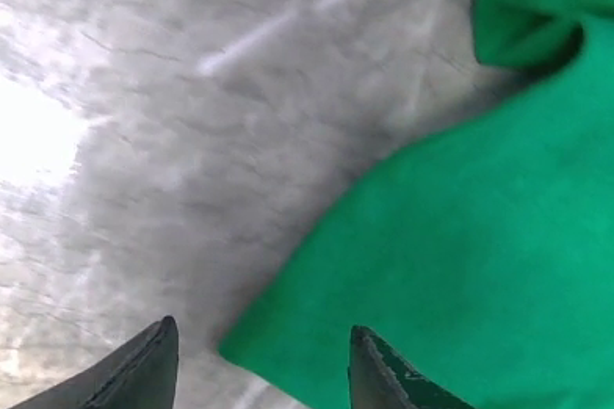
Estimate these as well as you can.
Query: How far away along the pointing direction is the green cloth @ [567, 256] from the gripper fingertips?
1) 1.0 centimetres 2) 1.8 centimetres 3) 5.8 centimetres 4) 3.2 centimetres
Result: 4
Query: Which way is the green cloth from the gripper, left or right?
1) left 2) right
Result: 2
